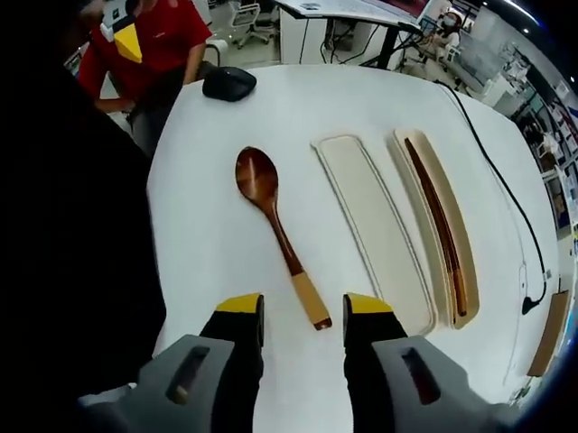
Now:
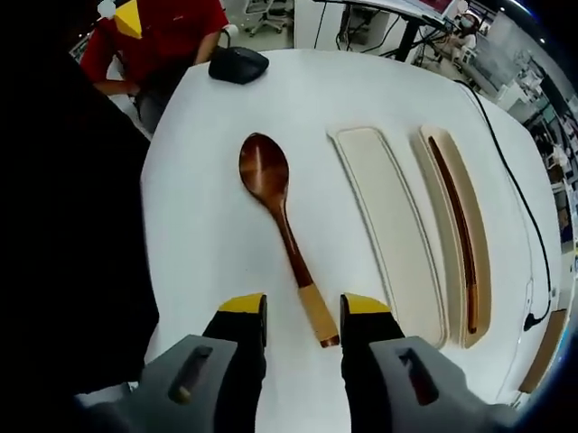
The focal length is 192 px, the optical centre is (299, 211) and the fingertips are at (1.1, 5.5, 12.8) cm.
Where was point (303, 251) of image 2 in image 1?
[294, 245]
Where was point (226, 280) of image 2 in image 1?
[227, 276]
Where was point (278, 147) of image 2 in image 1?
[268, 158]
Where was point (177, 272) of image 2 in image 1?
[183, 272]
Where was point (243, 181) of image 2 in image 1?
[239, 189]
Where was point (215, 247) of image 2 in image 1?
[217, 247]
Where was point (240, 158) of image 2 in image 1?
[236, 168]
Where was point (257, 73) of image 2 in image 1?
[246, 91]
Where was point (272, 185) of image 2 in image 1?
[264, 190]
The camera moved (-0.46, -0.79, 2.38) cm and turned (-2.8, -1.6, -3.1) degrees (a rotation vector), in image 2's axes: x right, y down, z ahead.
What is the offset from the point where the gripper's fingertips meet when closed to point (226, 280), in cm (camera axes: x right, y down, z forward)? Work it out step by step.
In image 1: (227, 276)
Lens distortion: small
Without the rotation = (227, 276) rotated by (2.8, 1.6, 3.1) degrees = (231, 261)
Disparity in y = 261 - 280 = -19 px
Pixels from centre = 261 - 211 = 50 px
Depth = (focal length * move down - pixels from centre * move ahead) / disparity = (192 * (-0.79) - 50 * 2.38) / (-19) = (-151.68 - 119) / (-19) = -270.68 / (-19) = 14.2 cm
Right of the camera ≈ -6.0 cm
Down from the camera ≈ 5.8 cm
From the fingertips = (right, down, depth) - fingertips = (-6.0, 5.8, 14.2) - (1.1, 5.5, 12.8) = (-7.1, 0.3, 1.4) cm
Would closing now pinch that exact spot? no
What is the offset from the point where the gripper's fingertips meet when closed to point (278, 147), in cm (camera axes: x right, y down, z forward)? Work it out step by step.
In image 1: (268, 158)
Lens distortion: small
Without the rotation = (268, 158) rotated by (2.8, 1.6, 3.1) degrees = (276, 147)
Disparity in x = 276 - 278 = -2 px, too small to triangulate
Estimated depth ≈ 15.7 cm
Right of the camera ≈ -1.8 cm
Down from the camera ≈ -5.5 cm
From the fingertips = (right, down, depth) - fingertips = (-1.8, -5.5, 15.7) - (1.1, 5.5, 12.8) = (-2.9, -11.0, 2.9) cm
Would closing now pinch that exact spot? no
